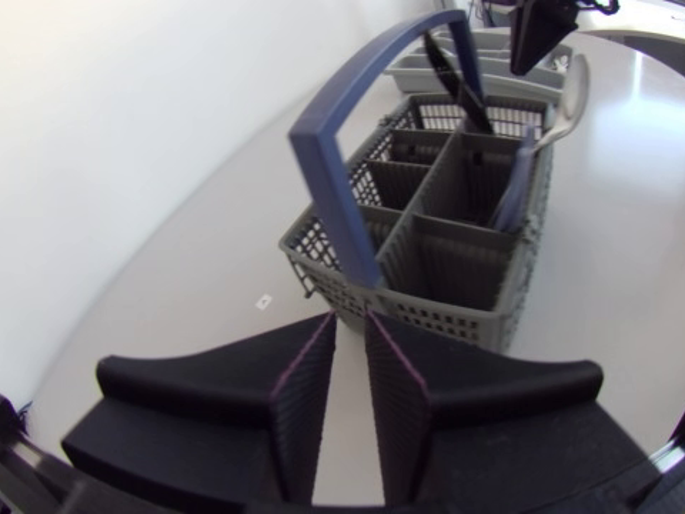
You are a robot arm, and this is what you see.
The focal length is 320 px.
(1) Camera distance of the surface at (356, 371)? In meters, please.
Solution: About 0.266 meters.
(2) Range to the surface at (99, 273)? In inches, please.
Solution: The camera is 20.0 inches from the surface at (99, 273).
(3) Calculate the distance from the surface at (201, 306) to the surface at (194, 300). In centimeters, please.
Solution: It's about 2.0 centimeters.
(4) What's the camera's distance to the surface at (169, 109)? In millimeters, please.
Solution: Around 529 millimeters.
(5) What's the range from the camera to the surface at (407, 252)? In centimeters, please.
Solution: Estimated at 22.2 centimeters.
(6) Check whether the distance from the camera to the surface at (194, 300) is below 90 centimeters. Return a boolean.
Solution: True
